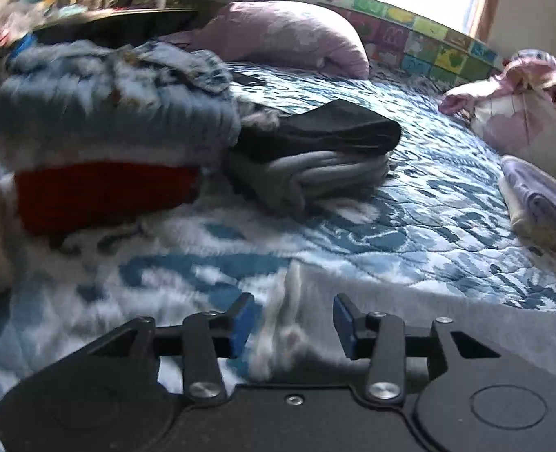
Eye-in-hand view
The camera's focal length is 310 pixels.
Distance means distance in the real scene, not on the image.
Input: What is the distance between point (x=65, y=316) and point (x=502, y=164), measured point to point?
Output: approximately 26.6 inches
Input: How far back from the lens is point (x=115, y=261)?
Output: approximately 8.8 inches
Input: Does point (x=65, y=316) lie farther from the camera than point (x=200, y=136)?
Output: no
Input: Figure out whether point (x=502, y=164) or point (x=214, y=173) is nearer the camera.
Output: point (x=214, y=173)
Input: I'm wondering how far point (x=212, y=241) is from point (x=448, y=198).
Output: approximately 14.0 inches
